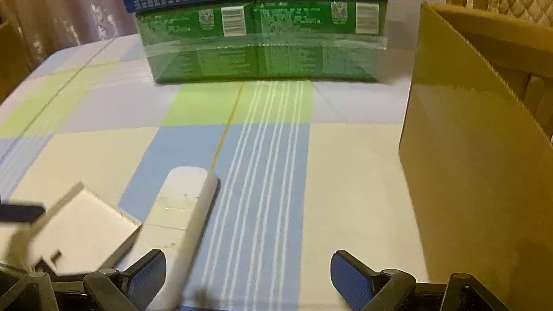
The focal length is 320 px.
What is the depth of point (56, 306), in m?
0.066
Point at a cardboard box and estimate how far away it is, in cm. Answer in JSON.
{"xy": [485, 182], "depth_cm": 10.5}
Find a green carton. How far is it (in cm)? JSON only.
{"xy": [262, 44], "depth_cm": 30.6}
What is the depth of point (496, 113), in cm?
9.2
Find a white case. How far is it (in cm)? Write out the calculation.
Location: (185, 220)
Opposite edges: (141, 228), (198, 247)
Apparent span = √((198 − 141)² + (247 − 228)²) = 60 px
Real span ≈ 4.1 cm
Distance = focal length × real span / apparent span = 320 × 4.1 / 60 = 21.9 cm
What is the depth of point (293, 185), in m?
0.237
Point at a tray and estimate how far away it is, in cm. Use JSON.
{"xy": [86, 229], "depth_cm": 23.0}
